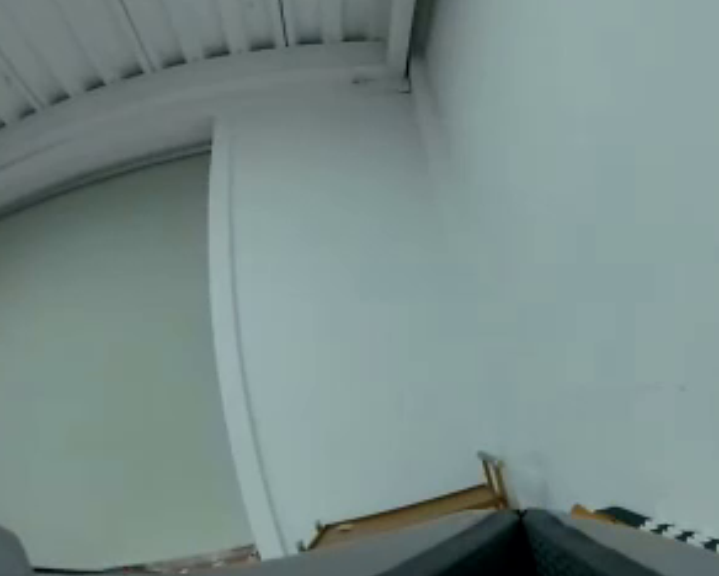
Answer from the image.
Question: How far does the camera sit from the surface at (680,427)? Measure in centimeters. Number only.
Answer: 43.6

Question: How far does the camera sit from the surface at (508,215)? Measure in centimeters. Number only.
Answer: 106.0

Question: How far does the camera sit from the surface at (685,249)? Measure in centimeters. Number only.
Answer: 41.6

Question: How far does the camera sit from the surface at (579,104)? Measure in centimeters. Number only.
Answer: 64.7

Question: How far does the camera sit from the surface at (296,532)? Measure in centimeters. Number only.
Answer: 135.1

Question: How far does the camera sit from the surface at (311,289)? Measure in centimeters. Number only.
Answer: 164.6

